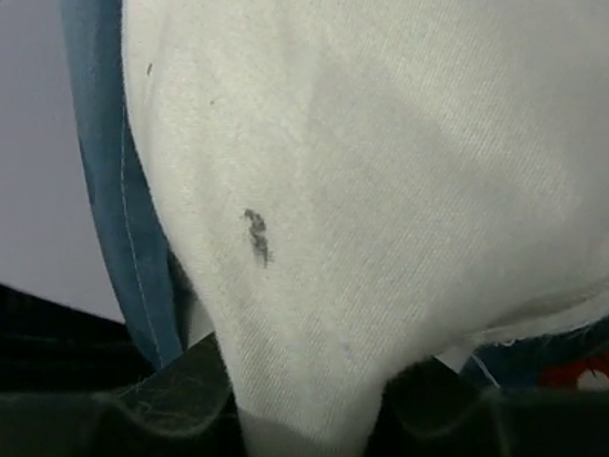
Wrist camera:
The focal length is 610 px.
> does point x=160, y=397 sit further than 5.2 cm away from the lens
Yes
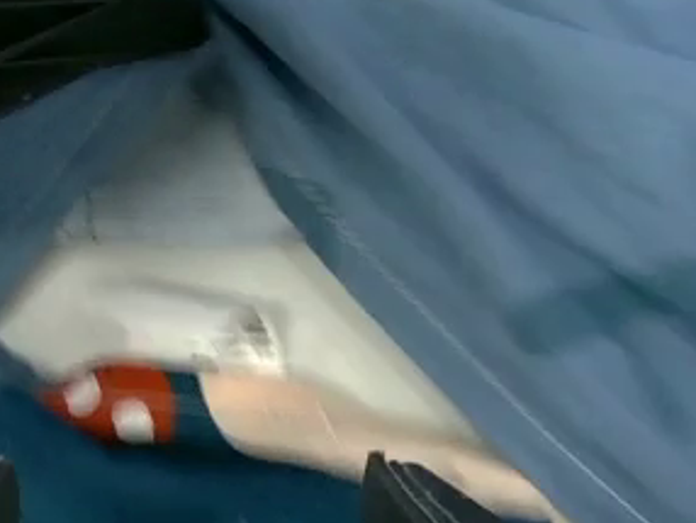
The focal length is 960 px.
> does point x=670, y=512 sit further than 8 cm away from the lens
Yes
